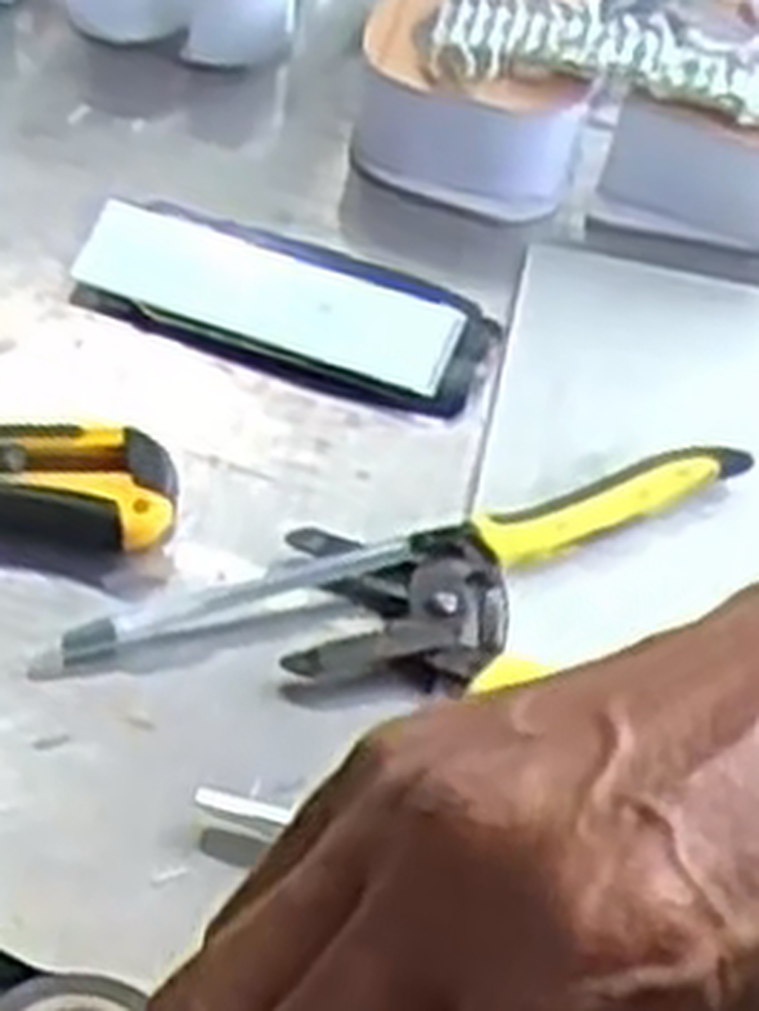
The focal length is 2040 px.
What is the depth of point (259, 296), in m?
0.715
